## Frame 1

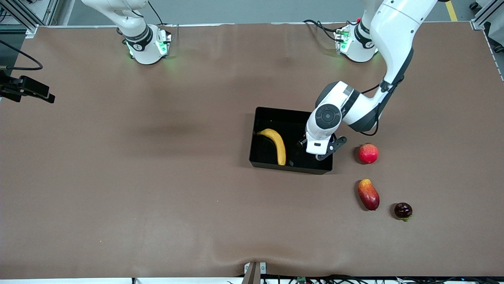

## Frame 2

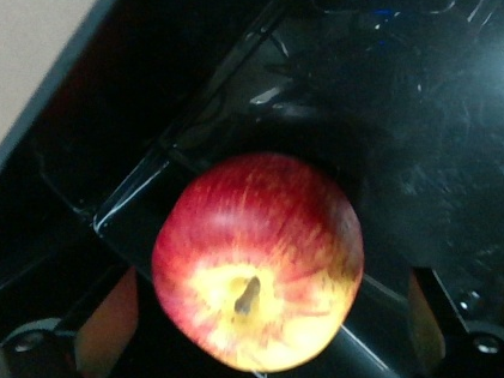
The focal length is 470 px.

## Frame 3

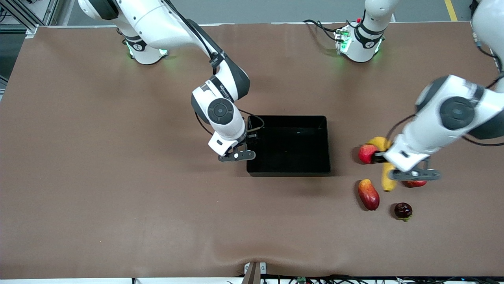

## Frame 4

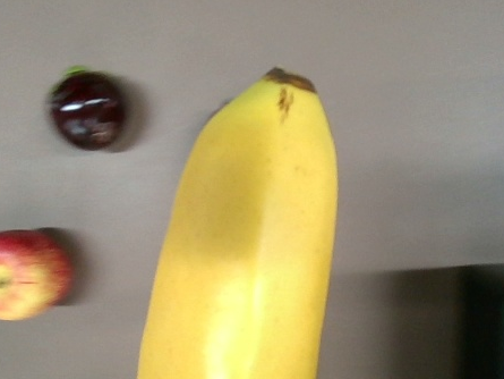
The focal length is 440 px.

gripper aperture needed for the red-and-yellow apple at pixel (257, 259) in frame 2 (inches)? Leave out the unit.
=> 2.6
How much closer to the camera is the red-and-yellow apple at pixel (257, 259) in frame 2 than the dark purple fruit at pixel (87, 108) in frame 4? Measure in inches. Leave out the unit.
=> 7.3
